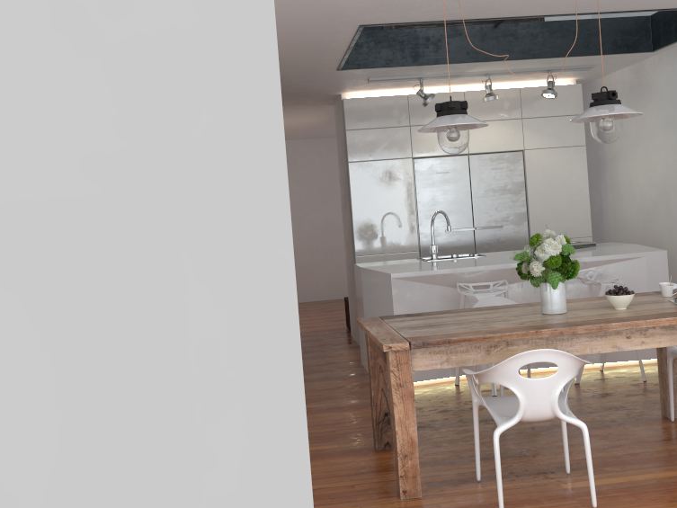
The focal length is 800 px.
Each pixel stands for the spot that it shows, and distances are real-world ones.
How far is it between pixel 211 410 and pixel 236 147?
571mm

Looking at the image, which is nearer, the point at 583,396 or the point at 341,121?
the point at 583,396

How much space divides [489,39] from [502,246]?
2.21 m

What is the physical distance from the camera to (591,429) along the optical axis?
15.1 ft

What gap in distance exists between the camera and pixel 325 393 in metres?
6.03

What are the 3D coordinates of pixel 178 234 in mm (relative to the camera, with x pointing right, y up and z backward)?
(-343, 43, -1709)

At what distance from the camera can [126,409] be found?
5.63 ft

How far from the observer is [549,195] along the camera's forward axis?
7.91 m

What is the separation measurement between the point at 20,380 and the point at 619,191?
7120 mm

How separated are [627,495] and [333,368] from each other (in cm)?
366

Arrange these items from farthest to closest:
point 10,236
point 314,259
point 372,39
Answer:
point 314,259
point 372,39
point 10,236

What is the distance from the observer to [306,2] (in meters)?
4.31

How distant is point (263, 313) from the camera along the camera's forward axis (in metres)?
1.73

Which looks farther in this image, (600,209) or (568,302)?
(600,209)

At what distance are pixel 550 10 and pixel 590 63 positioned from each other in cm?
235

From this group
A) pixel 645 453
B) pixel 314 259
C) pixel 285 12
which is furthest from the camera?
pixel 314 259

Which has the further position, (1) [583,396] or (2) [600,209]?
(2) [600,209]

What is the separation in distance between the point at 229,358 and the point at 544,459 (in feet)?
9.36

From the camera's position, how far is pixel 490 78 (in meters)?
7.54

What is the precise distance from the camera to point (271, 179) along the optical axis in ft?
5.65

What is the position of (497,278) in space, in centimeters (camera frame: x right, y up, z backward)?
(119, -18, -598)

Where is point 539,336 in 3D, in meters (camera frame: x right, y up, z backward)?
(0.94, -0.38, -3.72)

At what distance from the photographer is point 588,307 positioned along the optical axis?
14.1ft
